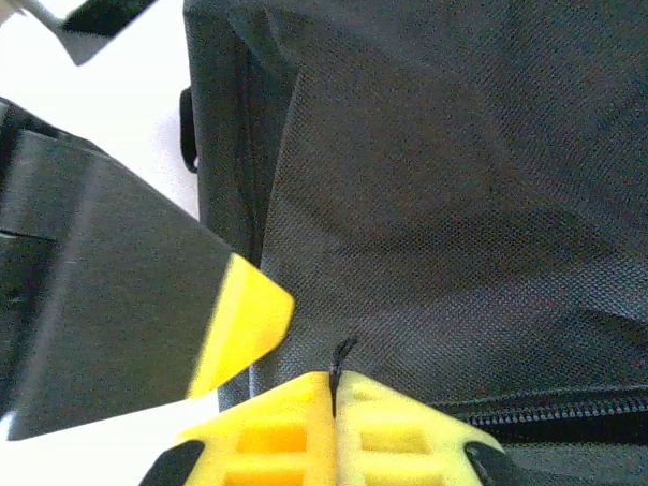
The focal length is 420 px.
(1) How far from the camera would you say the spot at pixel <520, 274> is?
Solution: 5.4 inches or so.
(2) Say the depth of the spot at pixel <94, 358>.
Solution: Approximately 3.4 inches.
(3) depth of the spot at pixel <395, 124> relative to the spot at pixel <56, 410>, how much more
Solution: The gap is 2.6 inches.
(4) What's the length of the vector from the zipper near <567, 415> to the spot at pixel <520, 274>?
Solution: ~1.7 inches
